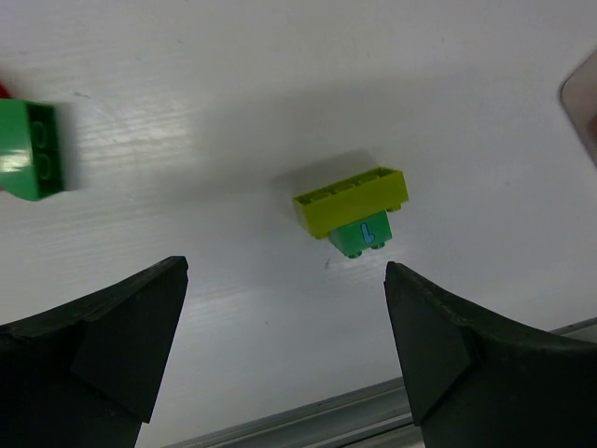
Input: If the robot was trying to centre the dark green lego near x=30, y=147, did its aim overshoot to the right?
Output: yes
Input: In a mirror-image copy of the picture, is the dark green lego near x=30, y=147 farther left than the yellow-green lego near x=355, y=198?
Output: no
